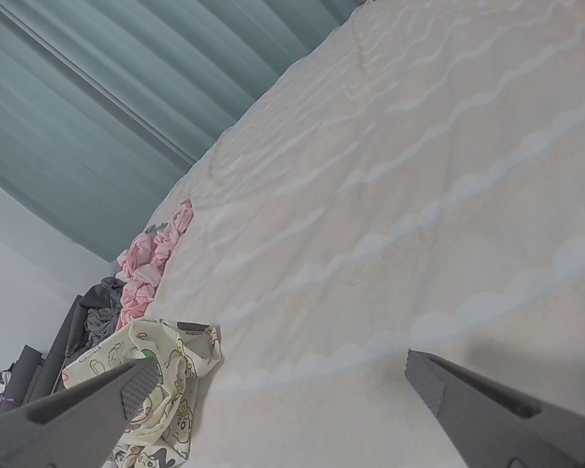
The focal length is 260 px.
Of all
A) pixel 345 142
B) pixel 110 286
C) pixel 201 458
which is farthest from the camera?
pixel 110 286

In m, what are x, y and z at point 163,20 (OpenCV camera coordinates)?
(-0.643, -1.093, 1.022)

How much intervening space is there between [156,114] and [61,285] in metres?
1.88

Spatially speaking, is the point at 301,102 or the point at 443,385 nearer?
the point at 443,385

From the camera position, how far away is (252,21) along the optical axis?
1.07 meters

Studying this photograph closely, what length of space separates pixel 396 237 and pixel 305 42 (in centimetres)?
135.1

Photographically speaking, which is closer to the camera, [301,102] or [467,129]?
[467,129]

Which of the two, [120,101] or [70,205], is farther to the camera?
[70,205]

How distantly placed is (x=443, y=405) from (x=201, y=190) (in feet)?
2.62

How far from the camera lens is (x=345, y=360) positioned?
0.16 metres

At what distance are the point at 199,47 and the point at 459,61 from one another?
1364 millimetres

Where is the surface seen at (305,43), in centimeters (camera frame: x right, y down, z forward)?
(7.6, -94.7, 114.3)

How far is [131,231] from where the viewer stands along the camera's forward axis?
1.99 m

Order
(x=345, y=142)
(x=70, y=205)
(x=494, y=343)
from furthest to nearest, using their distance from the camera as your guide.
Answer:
1. (x=70, y=205)
2. (x=345, y=142)
3. (x=494, y=343)

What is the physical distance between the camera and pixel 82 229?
6.512ft

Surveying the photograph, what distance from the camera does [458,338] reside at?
0.395 ft

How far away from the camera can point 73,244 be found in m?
2.10

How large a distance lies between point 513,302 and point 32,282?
2.95m

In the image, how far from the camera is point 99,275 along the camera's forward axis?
7.242 ft

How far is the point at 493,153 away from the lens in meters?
0.16

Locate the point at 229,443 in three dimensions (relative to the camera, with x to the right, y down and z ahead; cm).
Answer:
(-4.7, 16.6, 17.3)

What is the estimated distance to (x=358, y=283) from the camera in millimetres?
187

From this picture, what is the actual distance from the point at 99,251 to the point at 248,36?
2291 mm
